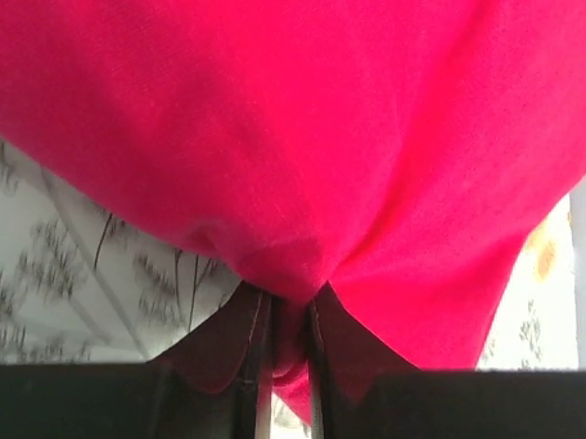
> Checking: how far is the spot at pixel (81, 229) from my camera right now, in mm? Just the number.
116
> Checking: how far is the spot at pixel (532, 342) from my camera right now, in mm? Just the number.
314
> Checking: how far is the spot at pixel (228, 308) from my camera right now, in mm? Just the number.
106
